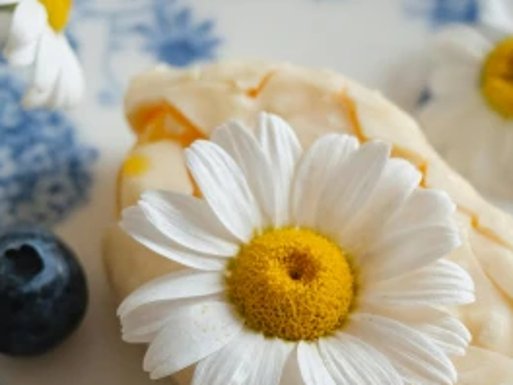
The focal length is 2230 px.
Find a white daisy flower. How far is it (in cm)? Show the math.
Position in the image: (298, 284)
Edge pixels: (123, 226), (461, 323)
Span in pixels = sqrt((461 - 123)^2 + (323 - 226)^2) = 352 px
Physical span: about 3.2 cm
Distance from the camera = focal length * physical span / span in pixels = 2230 * 3.2 / 352 = 20.3 cm
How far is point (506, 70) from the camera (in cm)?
24.2
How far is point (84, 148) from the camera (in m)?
0.24
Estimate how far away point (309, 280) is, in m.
0.20
